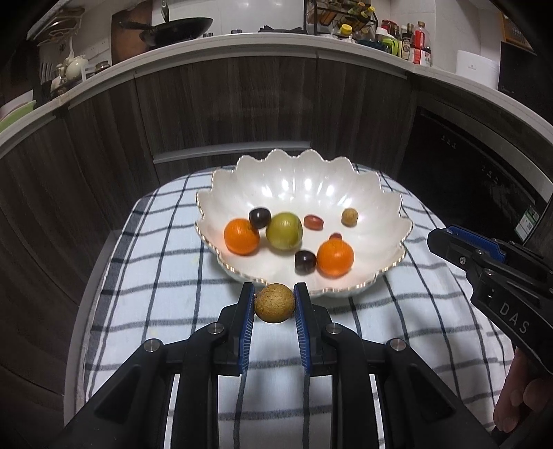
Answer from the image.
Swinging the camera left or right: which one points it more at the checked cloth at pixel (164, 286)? left
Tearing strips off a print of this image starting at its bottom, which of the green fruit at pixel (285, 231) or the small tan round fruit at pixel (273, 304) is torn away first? the small tan round fruit
